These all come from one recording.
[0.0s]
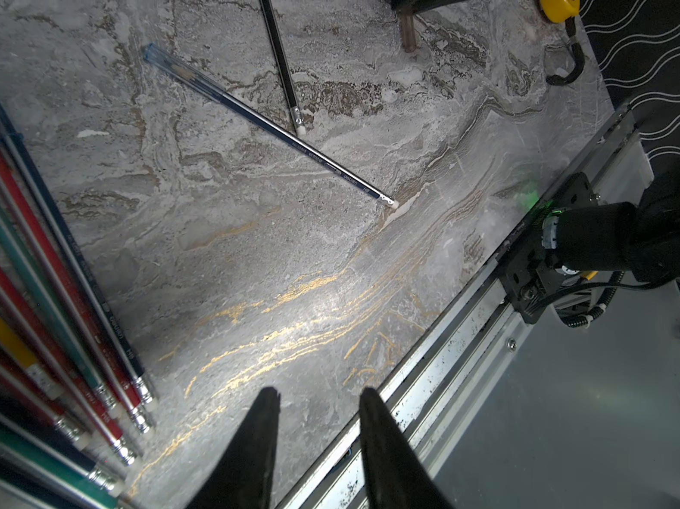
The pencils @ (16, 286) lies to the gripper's left.
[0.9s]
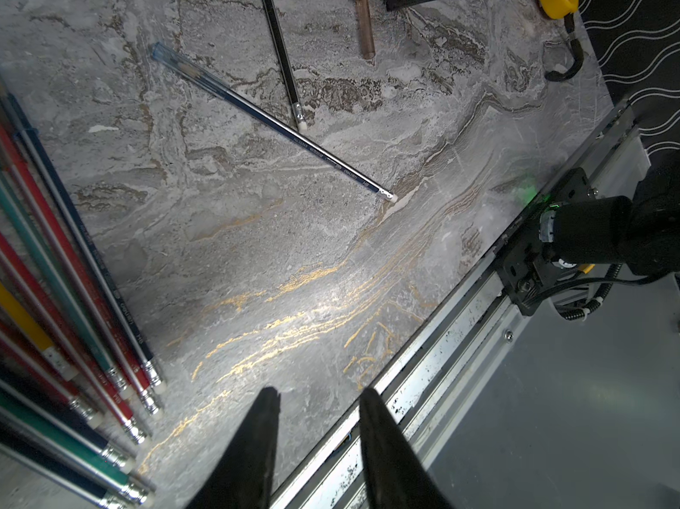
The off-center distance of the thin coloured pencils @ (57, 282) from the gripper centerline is 140 millimetres to the left.
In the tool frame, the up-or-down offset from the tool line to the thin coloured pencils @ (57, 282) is 2 millimetres up.
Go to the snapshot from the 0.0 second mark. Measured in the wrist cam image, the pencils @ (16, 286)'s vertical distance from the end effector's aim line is 6 millimetres up.
